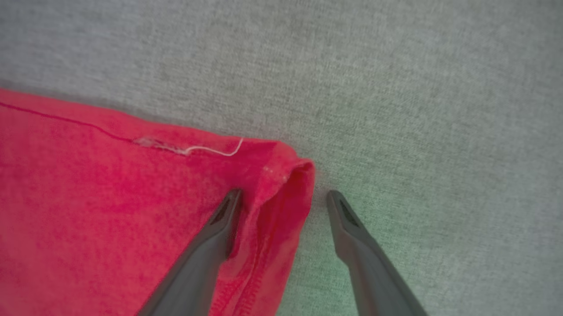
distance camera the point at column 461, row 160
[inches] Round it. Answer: Roughly 4 inches
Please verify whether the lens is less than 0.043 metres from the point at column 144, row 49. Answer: No
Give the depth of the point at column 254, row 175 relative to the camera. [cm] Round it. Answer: Roughly 9 centimetres
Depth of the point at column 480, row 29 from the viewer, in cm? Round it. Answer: Roughly 10 centimetres
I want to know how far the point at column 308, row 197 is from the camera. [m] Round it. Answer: Roughly 0.09 metres
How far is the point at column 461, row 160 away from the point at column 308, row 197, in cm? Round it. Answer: Roughly 8 centimetres
